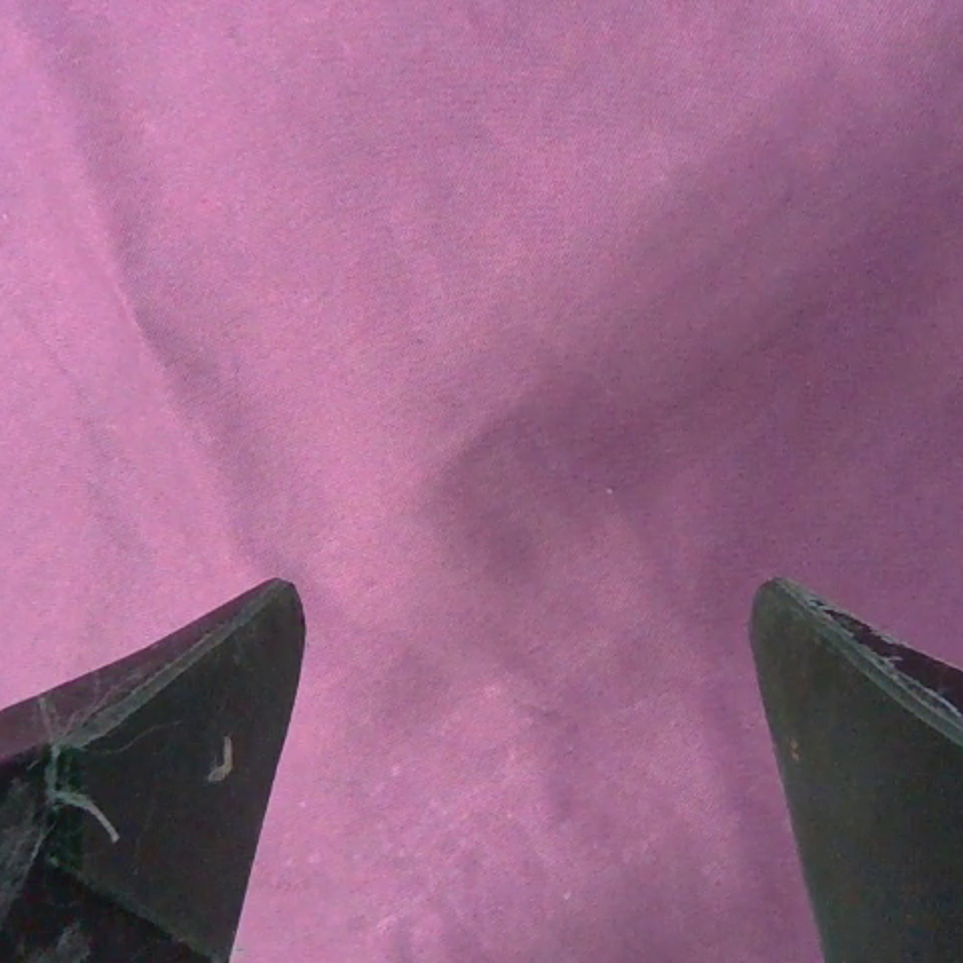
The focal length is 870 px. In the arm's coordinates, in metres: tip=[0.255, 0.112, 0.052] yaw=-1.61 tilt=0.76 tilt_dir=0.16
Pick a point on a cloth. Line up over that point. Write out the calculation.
Cloth: pixel (524, 319)
Where the gripper would land: (566, 544)
Gap right in the picture ≈ -0.010 m
Gap up in the picture ≈ 0.050 m
Picture right, in the arm's axes = (cos(yaw), sin(yaw)) = (cos(-1.61), sin(-1.61)) = (-0.039, -0.999)
Picture up, in the arm's axes = (-sin(yaw), cos(yaw)) = (0.999, -0.039)
Move = gap right × picture right + gap up × picture up = -0.010 × (-0.039, -0.999) + 0.050 × (0.999, -0.039) = (0.050, 0.008) m
Target = tip + move = (0.255, 0.112) + (0.050, 0.008) = (0.305, 0.120) m
Distance to move = √(0.050² + 0.008²) = 0.051 m
Lined up already (within 0.02 m)? 0.051 ≥ 0.02, so no
